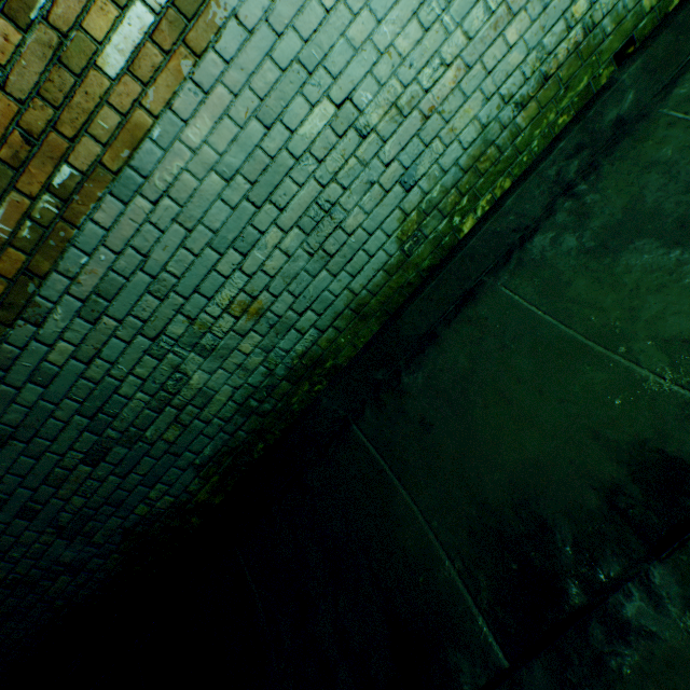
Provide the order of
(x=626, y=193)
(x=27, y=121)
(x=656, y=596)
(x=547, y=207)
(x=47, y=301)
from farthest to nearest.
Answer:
(x=547, y=207)
(x=626, y=193)
(x=47, y=301)
(x=27, y=121)
(x=656, y=596)

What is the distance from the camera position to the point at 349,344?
7.44ft

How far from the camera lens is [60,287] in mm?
1704

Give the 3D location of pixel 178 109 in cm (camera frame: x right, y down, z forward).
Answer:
(-74, -105, 154)

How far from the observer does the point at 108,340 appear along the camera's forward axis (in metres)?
1.87

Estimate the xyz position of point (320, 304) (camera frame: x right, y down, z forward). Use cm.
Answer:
(-15, -25, 210)

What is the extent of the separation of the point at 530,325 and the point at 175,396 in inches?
83.5

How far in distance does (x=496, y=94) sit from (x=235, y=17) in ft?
4.42

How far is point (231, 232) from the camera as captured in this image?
1808 millimetres

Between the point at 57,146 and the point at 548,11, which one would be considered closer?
the point at 57,146

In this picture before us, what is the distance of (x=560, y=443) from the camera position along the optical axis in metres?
1.61

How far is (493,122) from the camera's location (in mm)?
1923

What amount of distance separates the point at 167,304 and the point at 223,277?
0.33 metres

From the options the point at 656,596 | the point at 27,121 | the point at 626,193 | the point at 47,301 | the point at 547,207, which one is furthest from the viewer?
the point at 547,207

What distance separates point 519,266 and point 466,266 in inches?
11.6

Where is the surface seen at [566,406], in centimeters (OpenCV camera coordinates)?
(107, 30, 166)

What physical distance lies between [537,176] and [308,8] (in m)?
1.46

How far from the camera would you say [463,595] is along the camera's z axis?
5.12ft

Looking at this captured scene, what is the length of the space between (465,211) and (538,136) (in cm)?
58

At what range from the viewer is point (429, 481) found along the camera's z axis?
1.93 meters

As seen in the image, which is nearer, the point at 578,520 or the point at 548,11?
the point at 578,520

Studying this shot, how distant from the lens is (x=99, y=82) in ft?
4.69

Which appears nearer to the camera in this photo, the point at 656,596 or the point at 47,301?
the point at 656,596
